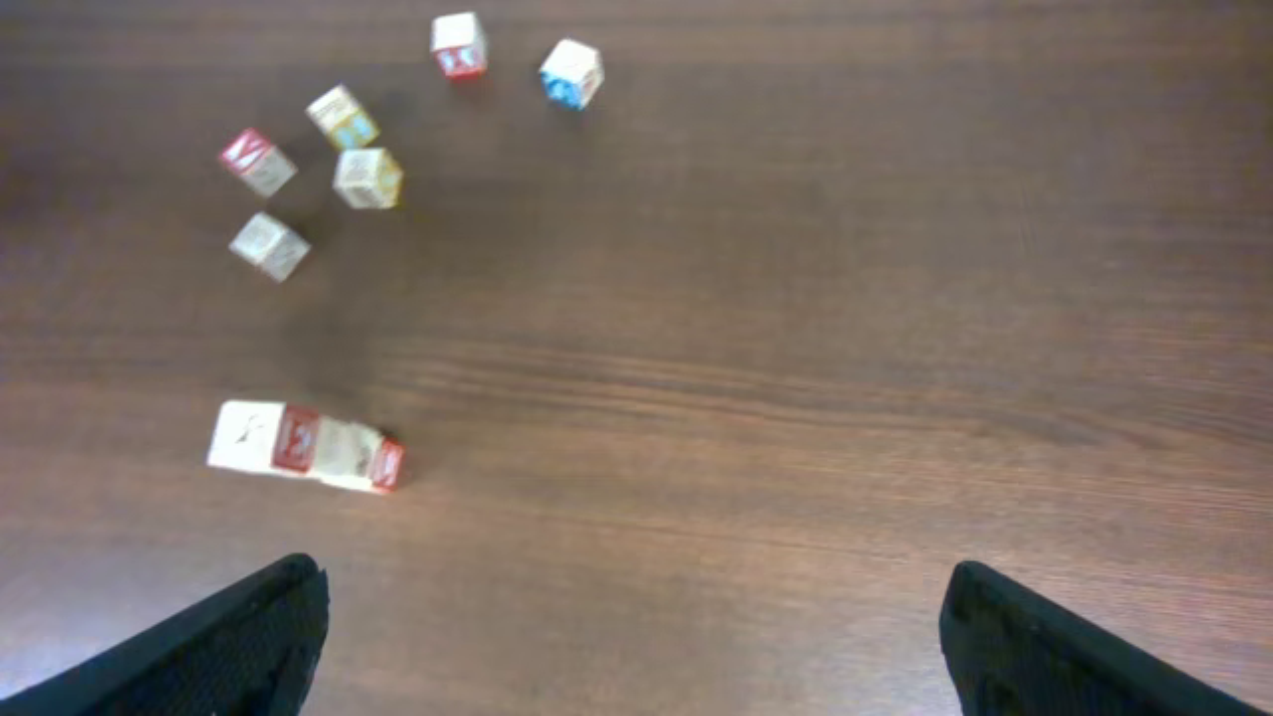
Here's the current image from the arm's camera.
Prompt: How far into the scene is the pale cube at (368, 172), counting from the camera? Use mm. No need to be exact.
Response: 444 mm.

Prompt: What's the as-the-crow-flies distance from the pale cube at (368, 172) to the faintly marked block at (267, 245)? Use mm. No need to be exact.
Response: 84 mm.

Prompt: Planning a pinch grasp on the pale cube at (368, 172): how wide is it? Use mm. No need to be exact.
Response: 43 mm.

